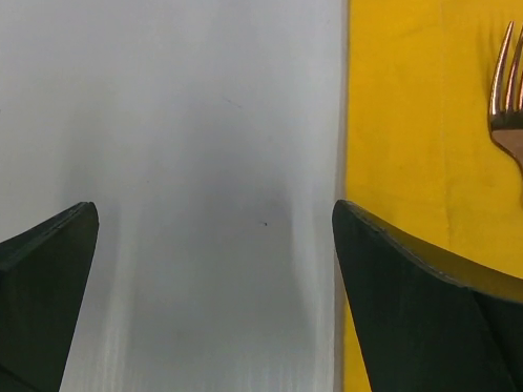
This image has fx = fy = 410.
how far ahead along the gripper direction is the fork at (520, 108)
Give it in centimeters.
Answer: Roughly 5.8 cm.
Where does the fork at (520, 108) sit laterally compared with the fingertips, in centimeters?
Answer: Right: 14.1 cm.
